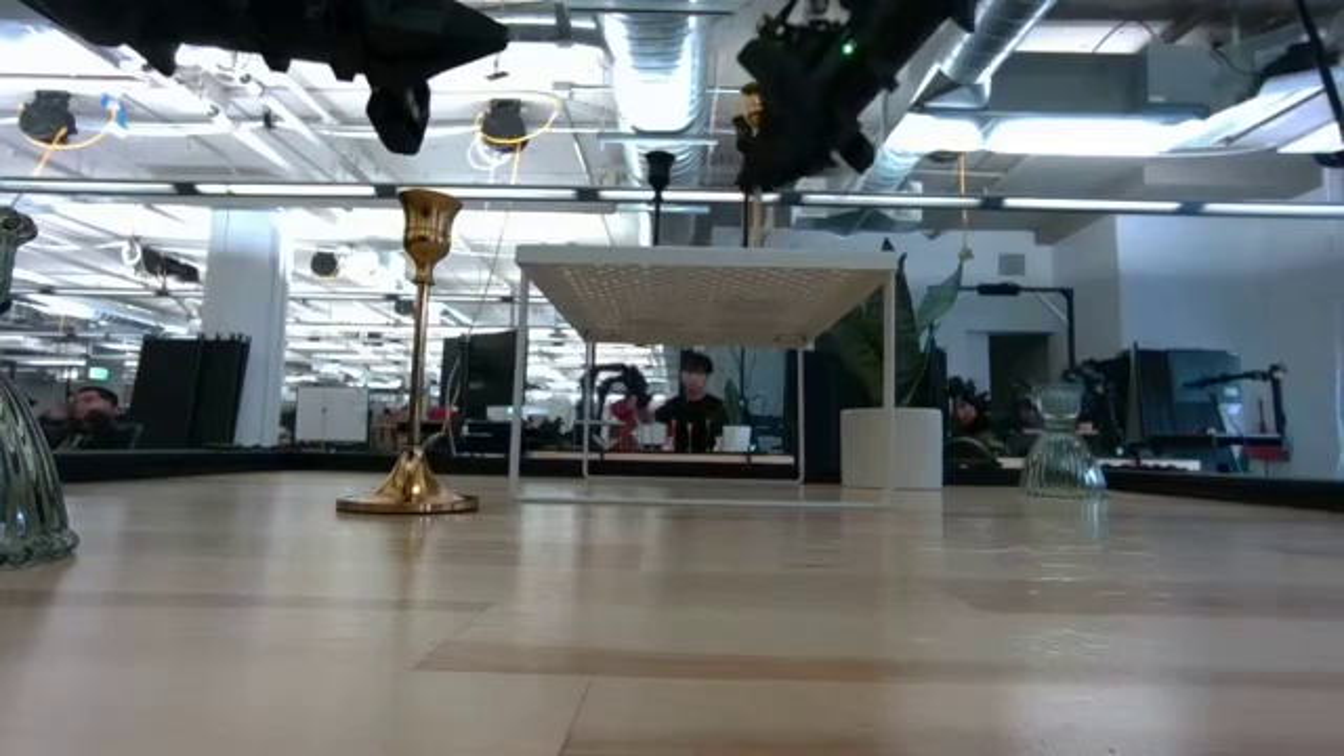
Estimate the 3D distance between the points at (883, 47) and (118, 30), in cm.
49.3
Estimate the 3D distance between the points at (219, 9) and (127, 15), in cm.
5.1
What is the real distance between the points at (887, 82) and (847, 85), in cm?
3.6
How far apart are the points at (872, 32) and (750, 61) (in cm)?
10.1
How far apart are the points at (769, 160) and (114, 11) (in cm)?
43.4
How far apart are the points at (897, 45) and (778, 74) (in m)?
0.108
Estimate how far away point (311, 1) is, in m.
0.388
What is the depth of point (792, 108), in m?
0.494
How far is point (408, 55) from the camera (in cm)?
49.7
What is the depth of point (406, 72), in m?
0.486
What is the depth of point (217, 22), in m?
0.400
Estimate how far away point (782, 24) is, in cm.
54.2
